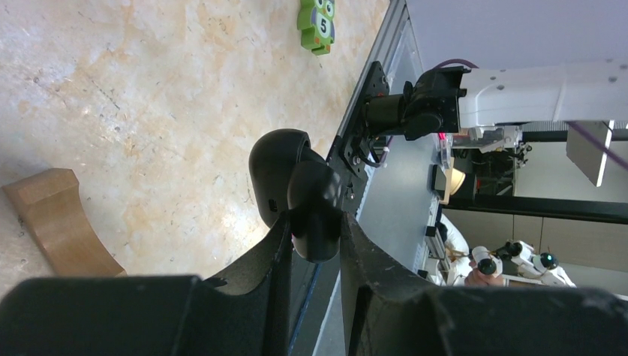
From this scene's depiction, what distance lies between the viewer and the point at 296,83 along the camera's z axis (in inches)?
14.72

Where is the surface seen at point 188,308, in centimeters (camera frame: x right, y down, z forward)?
(-1.3, 1.3, 3.3)

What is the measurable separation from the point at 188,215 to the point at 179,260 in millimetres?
36

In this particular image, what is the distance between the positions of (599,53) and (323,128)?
1.977ft

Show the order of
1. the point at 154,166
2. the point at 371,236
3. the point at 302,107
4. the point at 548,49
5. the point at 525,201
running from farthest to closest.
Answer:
the point at 525,201 > the point at 548,49 > the point at 371,236 > the point at 302,107 > the point at 154,166

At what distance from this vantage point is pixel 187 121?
10.15 inches

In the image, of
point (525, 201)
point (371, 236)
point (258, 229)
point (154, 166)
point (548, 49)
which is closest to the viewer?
point (154, 166)

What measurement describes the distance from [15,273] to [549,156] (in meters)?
4.95

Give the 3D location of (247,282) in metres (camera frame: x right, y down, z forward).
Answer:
(-0.015, 0.024, 0.074)

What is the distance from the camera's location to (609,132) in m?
0.82

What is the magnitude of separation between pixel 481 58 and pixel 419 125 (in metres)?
0.41

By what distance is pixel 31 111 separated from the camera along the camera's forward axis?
17.6 cm

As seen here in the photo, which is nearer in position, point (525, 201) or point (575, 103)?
point (575, 103)

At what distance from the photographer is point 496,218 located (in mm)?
4045

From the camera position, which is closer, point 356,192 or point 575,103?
point 575,103

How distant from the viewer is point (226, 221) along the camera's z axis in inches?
11.65

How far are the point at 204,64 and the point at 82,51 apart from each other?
90 millimetres

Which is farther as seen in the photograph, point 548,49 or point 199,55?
point 548,49

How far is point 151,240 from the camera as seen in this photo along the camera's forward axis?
236 millimetres

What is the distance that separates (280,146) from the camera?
5.34 inches

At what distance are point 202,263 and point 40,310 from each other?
0.26 metres

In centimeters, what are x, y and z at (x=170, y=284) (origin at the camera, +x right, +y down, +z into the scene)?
(-1.5, 1.1, 3.3)

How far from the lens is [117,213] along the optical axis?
216 millimetres
